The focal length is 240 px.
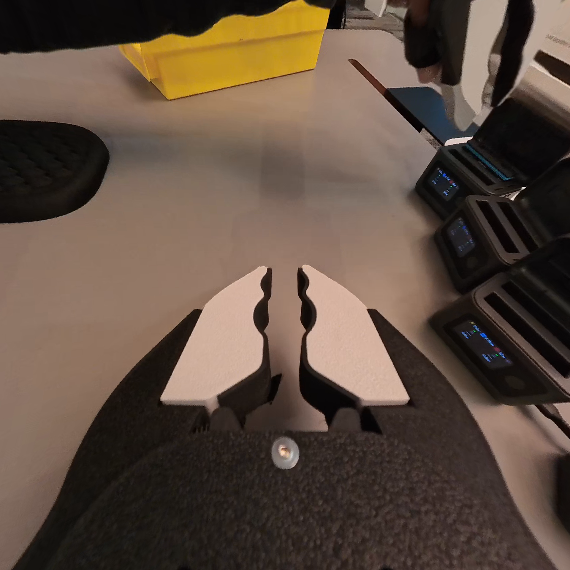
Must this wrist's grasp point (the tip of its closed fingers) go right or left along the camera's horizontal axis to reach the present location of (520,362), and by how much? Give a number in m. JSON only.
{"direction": "right", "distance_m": 0.141}

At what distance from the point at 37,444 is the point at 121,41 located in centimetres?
28.1

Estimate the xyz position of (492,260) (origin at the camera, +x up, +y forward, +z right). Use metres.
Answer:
(0.018, 0.179, 0.156)

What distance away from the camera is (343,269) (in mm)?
216

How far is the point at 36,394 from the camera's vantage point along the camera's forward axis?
147 mm

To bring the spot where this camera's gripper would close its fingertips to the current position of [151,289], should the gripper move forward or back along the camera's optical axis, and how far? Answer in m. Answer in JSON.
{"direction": "forward", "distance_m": 0.044}

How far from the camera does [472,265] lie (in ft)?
0.647

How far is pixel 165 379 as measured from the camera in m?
0.068

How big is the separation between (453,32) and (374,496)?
0.746ft

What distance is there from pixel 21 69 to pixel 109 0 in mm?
317

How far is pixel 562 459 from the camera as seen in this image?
154 millimetres

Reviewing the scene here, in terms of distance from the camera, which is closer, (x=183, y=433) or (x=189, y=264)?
(x=183, y=433)

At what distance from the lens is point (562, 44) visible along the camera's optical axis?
0.194 m

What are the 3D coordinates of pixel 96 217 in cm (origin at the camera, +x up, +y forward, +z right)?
(6.1, 21.8, -17.2)

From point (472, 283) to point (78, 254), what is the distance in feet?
1.075

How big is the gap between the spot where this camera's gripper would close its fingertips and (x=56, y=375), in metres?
0.161

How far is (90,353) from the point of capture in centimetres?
16.2

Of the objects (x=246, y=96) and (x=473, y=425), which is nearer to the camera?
(x=473, y=425)

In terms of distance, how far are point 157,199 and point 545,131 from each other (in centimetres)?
35.0

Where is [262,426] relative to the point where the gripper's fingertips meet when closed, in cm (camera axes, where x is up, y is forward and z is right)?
(-9.8, 0.6, -1.4)

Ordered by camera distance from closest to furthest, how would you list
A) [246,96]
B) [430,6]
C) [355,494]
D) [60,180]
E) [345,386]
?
[355,494] < [345,386] < [430,6] < [60,180] < [246,96]

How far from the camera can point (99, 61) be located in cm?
36.0

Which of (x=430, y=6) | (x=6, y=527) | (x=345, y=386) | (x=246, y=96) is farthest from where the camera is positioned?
(x=246, y=96)

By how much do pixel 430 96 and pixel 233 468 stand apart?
57.3 centimetres

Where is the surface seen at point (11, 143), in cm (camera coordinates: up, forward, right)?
(13.3, 22.5, -25.8)

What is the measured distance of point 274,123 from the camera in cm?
32.3
